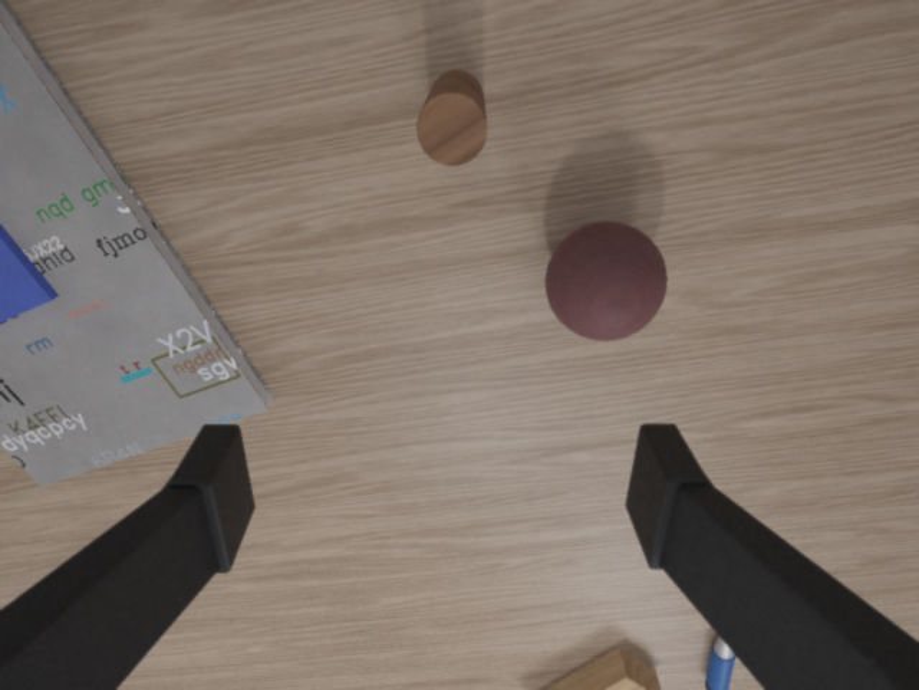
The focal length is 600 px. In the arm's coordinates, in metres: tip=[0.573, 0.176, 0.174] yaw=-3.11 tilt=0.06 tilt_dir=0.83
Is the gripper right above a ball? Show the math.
Ball: at (606, 281)
Where the gripper would land: (458, 217)
Gap right in the picture: about 0.065 m
Gap up in the picture: about -0.009 m
Picture right, in the arm's axes = (cos(yaw), sin(yaw)) = (cos(-3.11), sin(-3.11)) = (-1.000, -0.032)
Picture up, in the arm's axes = (-sin(yaw), cos(yaw)) = (0.032, -1.000)
Move = gap right * picture right + gap up * picture up = 0.065 * (-1.000, -0.032) + (-0.009) * (0.032, -1.000) = (-0.065, 0.007) m
Goal = tip + move = (0.573, 0.176) + (-0.065, 0.007) = (0.508, 0.183) m
Length of the move = sqrt((-0.065)^2 + 0.007^2) = 0.065 m
Lined up (within 0.02 m)? 0.065 >= 0.02, so no
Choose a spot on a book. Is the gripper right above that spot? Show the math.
Book: at (114, 304)
Where the gripper would land: (458, 217)
Gap right in the picture: about -0.182 m
Gap up in the picture: about -0.047 m
Picture right, in the arm's axes = (cos(yaw), sin(yaw)) = (cos(-3.11), sin(-3.11)) = (-1.000, -0.032)
Picture up, in the arm's axes = (-sin(yaw), cos(yaw)) = (0.032, -1.000)
Move = gap right * picture right + gap up * picture up = -0.182 * (-1.000, -0.032) + (-0.047) * (0.032, -1.000) = (0.180, 0.053) m
Goal = tip + move = (0.573, 0.176) + (0.180, 0.053) = (0.753, 0.229) m
Length of the move = sqrt(0.180^2 + 0.053^2) = 0.188 m
Lined up (within 0.02 m)? 0.188 >= 0.02, so no
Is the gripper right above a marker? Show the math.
Marker: at (720, 666)
Where the gripper would land: (458, 217)
Gap right in the picture: about 0.207 m
Gap up in the picture: about -0.343 m
Picture right, in the arm's axes = (cos(yaw), sin(yaw)) = (cos(-3.11), sin(-3.11)) = (-1.000, -0.032)
Picture up, in the arm's axes = (-sin(yaw), cos(yaw)) = (0.032, -1.000)
Move = gap right * picture right + gap up * picture up = 0.207 * (-1.000, -0.032) + (-0.343) * (0.032, -1.000) = (-0.218, 0.336) m
Goal = tip + move = (0.573, 0.176) + (-0.218, 0.336) = (0.355, 0.512) m
Length of the move = sqrt((-0.218)^2 + 0.336^2) = 0.401 m
Lined up (within 0.02 m)? 0.401 >= 0.02, so no
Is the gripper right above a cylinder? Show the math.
Cylinder: at (453, 120)
Where the gripper would land: (458, 217)
Gap right in the picture: about -0.002 m
Gap up in the picture: about 0.059 m
Picture right, in the arm's axes = (cos(yaw), sin(yaw)) = (cos(-3.11), sin(-3.11)) = (-1.000, -0.032)
Picture up, in the arm's axes = (-sin(yaw), cos(yaw)) = (0.032, -1.000)
Move = gap right * picture right + gap up * picture up = -0.002 * (-1.000, -0.032) + 0.059 * (0.032, -1.000) = (0.004, -0.059) m
Goal = tip + move = (0.573, 0.176) + (0.004, -0.059) = (0.577, 0.117) m
Length of the move = sqrt(0.004^2 + (-0.059)^2) = 0.059 m
Lined up (within 0.02 m)? 0.059 >= 0.02, so no
